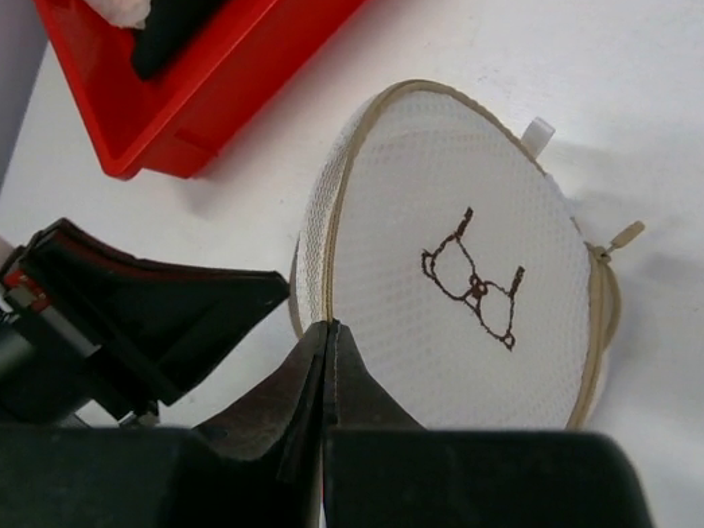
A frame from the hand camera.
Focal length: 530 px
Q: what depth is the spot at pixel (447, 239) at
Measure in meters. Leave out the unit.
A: 0.195
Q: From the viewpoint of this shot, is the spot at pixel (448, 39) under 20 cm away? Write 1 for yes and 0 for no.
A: 0
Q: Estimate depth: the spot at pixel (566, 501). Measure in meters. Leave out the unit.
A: 0.031
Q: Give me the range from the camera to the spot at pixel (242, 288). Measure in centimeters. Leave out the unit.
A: 27.7
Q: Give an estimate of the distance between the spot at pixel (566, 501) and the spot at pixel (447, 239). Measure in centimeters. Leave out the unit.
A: 16.7
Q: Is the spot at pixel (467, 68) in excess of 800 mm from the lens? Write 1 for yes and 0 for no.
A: 0
